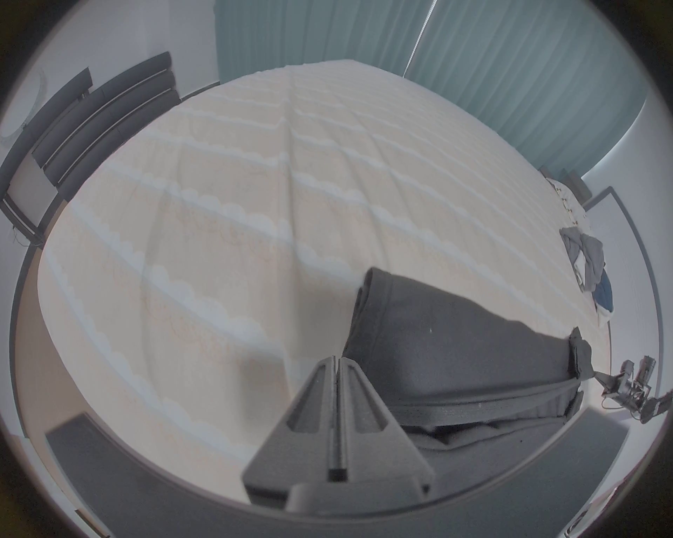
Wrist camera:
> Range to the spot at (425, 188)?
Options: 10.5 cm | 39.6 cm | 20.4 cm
20.4 cm
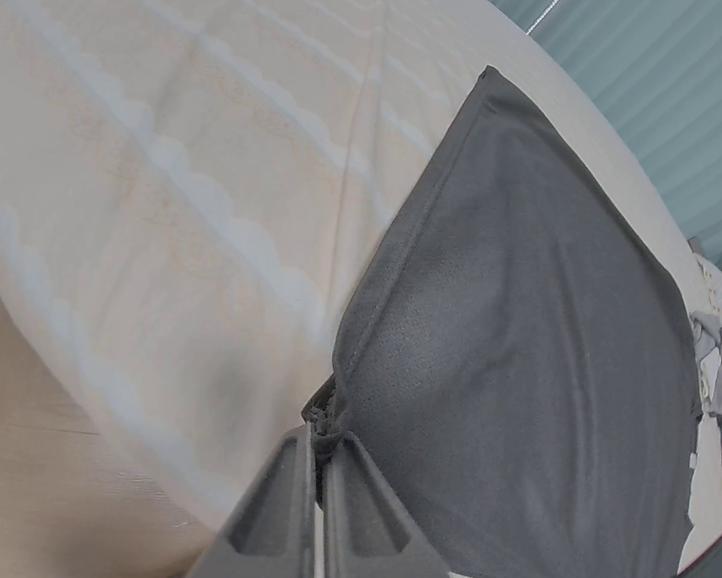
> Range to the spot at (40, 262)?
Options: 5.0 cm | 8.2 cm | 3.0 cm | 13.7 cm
8.2 cm
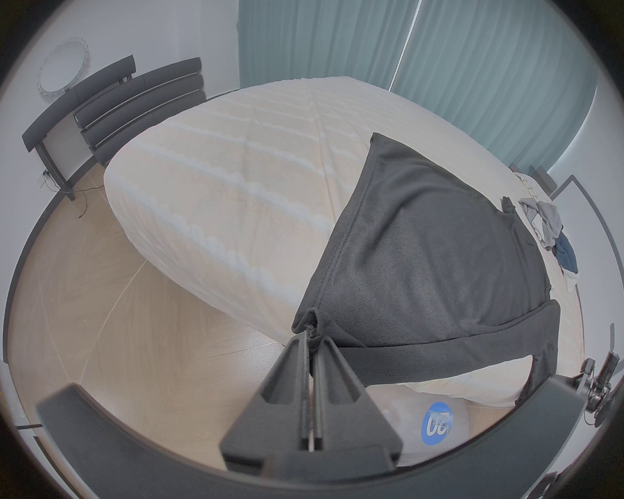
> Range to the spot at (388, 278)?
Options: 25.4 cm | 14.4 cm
14.4 cm
